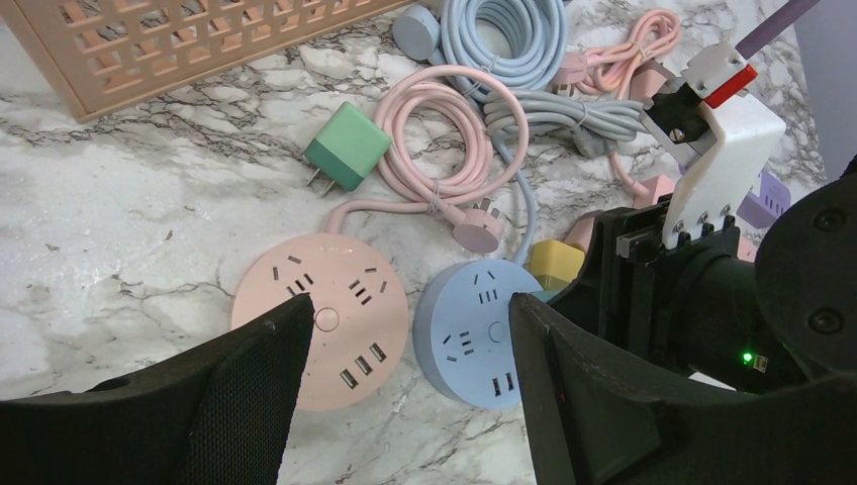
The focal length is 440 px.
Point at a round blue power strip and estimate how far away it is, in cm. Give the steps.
Position in the image: (462, 338)
Opposite edges: (459, 400), (486, 260)
Size in the image = √((486 − 459)² + (400 − 260)²) = 143 px
Real size ≈ 9.9 cm
Distance = focal length × real size ÷ size in the image = 440 × 9.9 ÷ 143 = 30.5 cm
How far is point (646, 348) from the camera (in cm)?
20.5
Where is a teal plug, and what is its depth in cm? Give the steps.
Position in the image: (349, 146)
Opposite edges: (317, 133), (367, 174)
Size in the image = √((367 − 317)² + (174 − 133)²) = 65 px
Real size ≈ 4.0 cm
Distance = focal length × real size ÷ size in the image = 440 × 4.0 ÷ 65 = 27.1 cm
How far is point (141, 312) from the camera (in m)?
0.25
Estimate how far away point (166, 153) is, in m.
0.27
